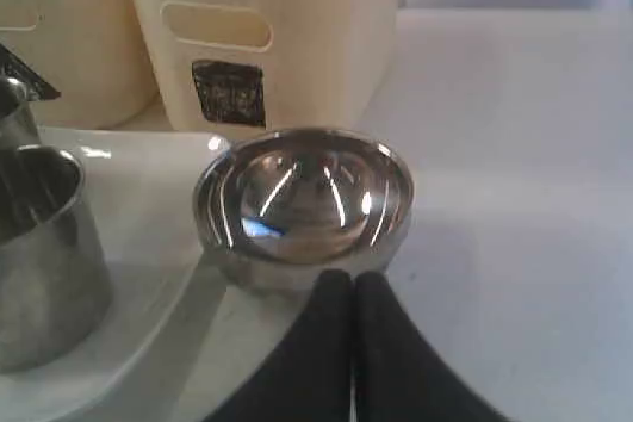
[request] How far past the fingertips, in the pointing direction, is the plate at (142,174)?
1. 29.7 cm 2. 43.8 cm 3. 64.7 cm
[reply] 1
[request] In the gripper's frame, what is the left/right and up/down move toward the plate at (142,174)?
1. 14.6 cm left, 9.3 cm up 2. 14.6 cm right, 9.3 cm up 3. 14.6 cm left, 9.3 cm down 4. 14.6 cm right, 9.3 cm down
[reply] 3
